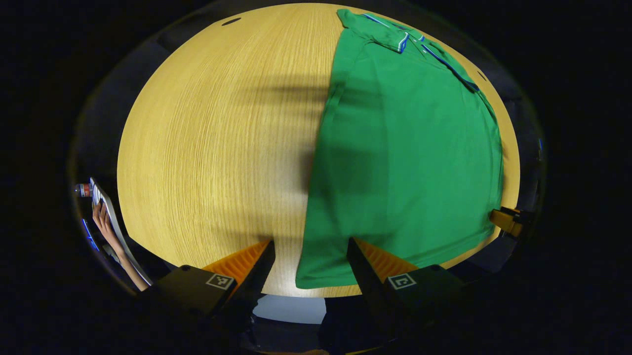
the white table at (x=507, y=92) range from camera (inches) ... not in view
distance camera to the wooden table at (x=212, y=148) (inches) ... 5
the spot at pixel (x=358, y=200) camera range (inches) ... 5
